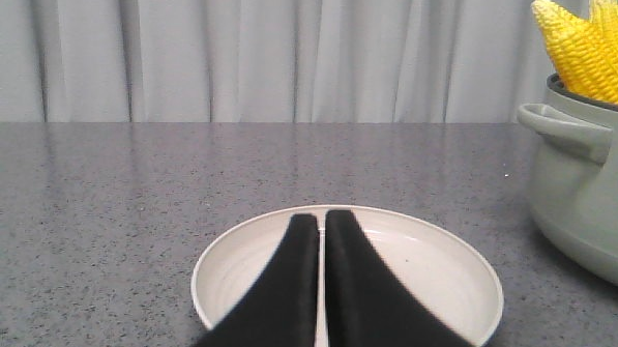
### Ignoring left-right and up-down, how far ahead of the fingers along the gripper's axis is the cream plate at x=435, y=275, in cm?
19.3cm

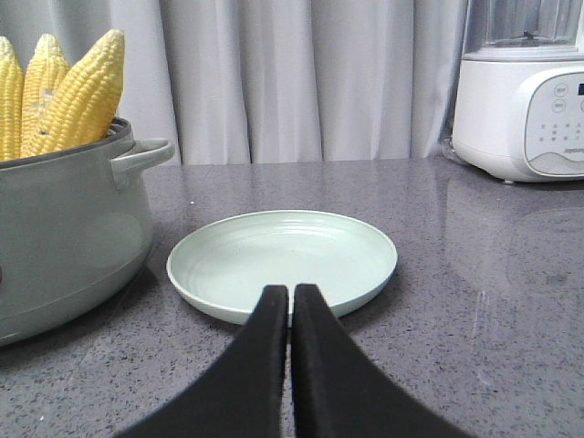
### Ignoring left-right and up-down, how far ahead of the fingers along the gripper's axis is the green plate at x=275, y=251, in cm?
29.5cm

